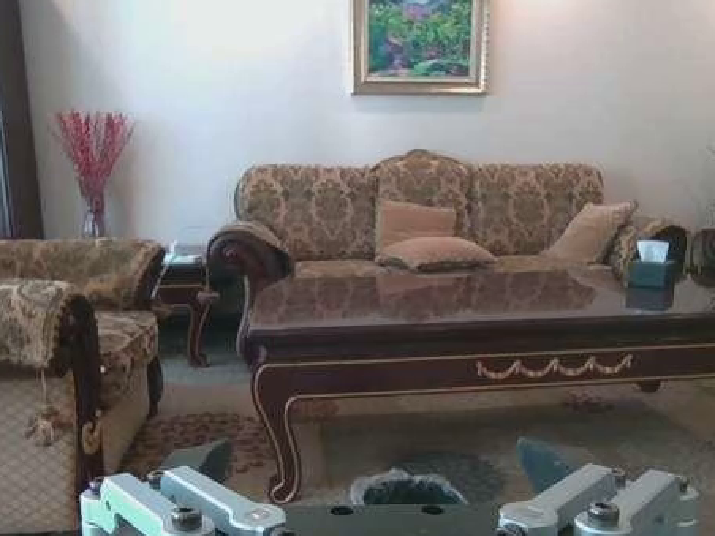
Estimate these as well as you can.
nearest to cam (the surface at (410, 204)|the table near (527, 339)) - the table near (527, 339)
